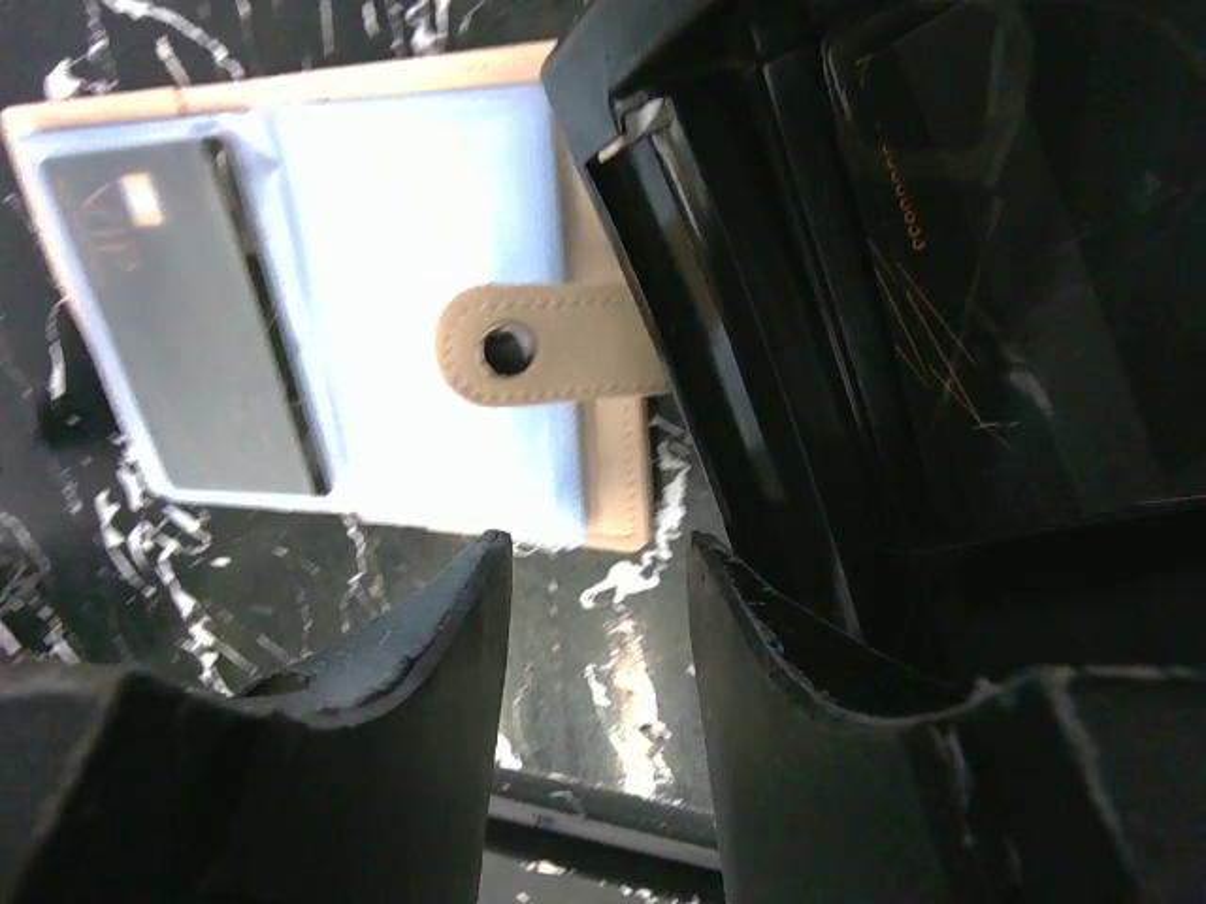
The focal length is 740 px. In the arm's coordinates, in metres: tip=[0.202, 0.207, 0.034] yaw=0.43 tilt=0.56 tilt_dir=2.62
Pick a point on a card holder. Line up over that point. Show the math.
Card holder: at (588, 488)
Spot straight below the gripper: (635, 508)
Error right in the image ≈ -0.012 m
Error up in the image ≈ 0.003 m
Image right, in the arm's axes = (cos(yaw), sin(yaw)) = (cos(0.43), sin(0.43)) = (0.909, 0.417)
Image up, in the arm's axes = (-sin(yaw), cos(yaw)) = (-0.417, 0.909)
Move = error right × image right + error up × image up = -0.012 × (0.909, 0.417) + 0.003 × (-0.417, 0.909) = (-0.012, -0.002) m
Target = tip + move = (0.202, 0.207) + (-0.012, -0.002) = (0.190, 0.205) m
Distance to move = √((-0.012)² + (-0.002)²) = 0.012 m
Already lined up (within 0.02 m)? 0.012 < 0.02, so yes
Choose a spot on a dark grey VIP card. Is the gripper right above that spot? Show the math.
Dark grey VIP card: at (191, 324)
Spot straight below the gripper: (635, 508)
Error right in the image ≈ -0.107 m
Error up in the image ≈ 0.037 m
Image right, in the arm's axes = (cos(yaw), sin(yaw)) = (cos(0.43), sin(0.43)) = (0.909, 0.417)
Image up, in the arm's axes = (-sin(yaw), cos(yaw)) = (-0.417, 0.909)
Move = error right × image right + error up × image up = -0.107 × (0.909, 0.417) + 0.037 × (-0.417, 0.909) = (-0.113, -0.011) m
Target = tip + move = (0.202, 0.207) + (-0.113, -0.011) = (0.089, 0.196) m
Distance to move = √((-0.113)² + (-0.011)²) = 0.114 m
Lined up (within 0.02 m)? 0.114 ≥ 0.02, so no
